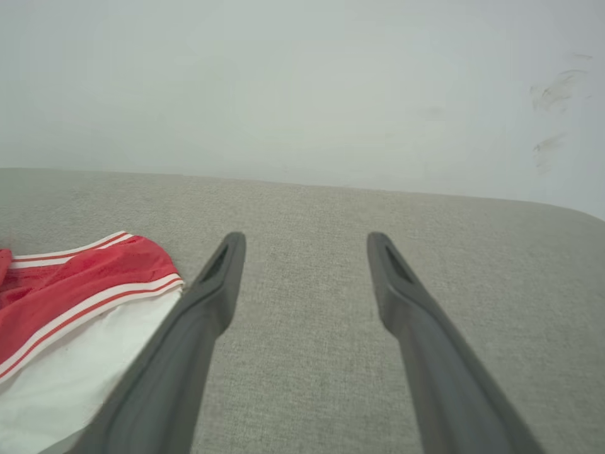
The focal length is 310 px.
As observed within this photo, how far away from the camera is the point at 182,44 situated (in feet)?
1.739

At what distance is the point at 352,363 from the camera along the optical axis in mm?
200

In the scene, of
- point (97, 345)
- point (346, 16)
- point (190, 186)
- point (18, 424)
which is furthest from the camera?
point (346, 16)

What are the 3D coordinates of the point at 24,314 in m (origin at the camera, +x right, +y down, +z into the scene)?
(-0.185, 0.059, 0.198)

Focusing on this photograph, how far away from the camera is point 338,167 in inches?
24.08

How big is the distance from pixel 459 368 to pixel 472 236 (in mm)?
297

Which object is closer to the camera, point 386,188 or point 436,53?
point 436,53

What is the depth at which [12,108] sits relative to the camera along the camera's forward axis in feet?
2.128

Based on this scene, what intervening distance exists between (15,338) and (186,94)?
507 mm

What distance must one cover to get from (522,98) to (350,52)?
29.7cm

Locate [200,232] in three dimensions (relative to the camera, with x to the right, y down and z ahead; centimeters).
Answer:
(-10.4, 0.6, 31.5)

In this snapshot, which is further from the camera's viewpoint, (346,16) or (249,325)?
(346,16)

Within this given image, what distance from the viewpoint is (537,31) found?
0.446 m

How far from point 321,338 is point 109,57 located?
25.41 inches

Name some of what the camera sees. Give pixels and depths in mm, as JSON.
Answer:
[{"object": "garment", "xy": [28, 302], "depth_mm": 202}]

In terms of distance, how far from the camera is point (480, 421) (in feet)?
0.182

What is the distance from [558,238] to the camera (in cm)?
32.3

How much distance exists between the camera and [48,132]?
2.192 ft
